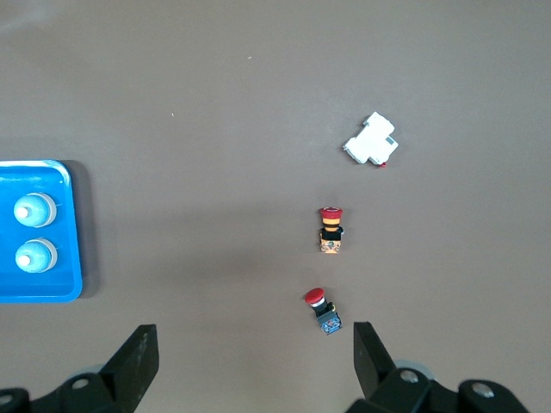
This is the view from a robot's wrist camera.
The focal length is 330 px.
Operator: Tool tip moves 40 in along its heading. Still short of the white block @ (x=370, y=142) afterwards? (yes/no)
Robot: No.
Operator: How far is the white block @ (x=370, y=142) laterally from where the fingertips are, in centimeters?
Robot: For the white block @ (x=370, y=142): 16.7 cm right.
